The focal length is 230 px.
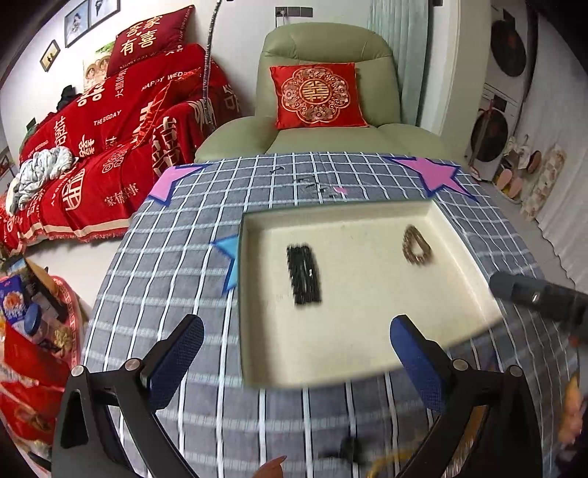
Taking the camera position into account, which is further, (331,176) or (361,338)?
(331,176)

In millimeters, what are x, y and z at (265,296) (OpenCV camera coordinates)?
(-33, 48, 236)

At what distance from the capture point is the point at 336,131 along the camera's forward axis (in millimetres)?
823

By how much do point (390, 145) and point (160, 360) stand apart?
0.901 metres

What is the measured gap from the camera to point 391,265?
26.0 cm

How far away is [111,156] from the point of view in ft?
2.634

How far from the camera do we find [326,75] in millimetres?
798

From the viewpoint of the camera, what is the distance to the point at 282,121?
34.50 inches

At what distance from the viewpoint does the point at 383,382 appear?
0.575ft

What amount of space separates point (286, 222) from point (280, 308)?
0.121 m

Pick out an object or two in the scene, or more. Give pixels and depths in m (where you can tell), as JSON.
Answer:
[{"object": "red cover", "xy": [110, 140]}, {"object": "bronze spiral hair tie", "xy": [416, 245]}, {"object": "black beaded hair clip", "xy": [303, 274], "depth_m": 0.246}, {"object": "shallow cream tray", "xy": [368, 349], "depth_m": 0.196}, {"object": "red cushion", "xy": [316, 96], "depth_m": 0.818}]

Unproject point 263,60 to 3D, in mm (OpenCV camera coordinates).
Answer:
(-178, -1017, 880)

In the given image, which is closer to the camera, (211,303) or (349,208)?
(211,303)

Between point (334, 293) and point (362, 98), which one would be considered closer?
point (334, 293)

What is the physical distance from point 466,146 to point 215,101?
4.856 feet

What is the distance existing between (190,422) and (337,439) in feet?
0.439

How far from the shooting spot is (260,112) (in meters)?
1.012

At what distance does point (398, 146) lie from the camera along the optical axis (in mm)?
720
